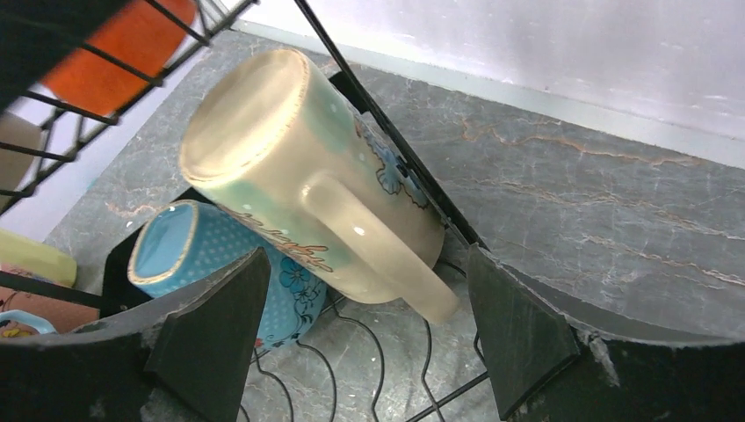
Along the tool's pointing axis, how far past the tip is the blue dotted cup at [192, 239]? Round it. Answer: 3 centimetres.
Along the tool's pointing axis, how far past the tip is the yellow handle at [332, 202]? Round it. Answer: 2 centimetres.
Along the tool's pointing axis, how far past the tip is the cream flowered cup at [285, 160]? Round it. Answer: 3 centimetres.
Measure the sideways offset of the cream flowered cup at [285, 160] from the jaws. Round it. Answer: Left by 3 centimetres.
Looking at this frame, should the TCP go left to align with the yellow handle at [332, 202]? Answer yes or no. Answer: Yes.
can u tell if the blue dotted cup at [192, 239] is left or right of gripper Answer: Left.
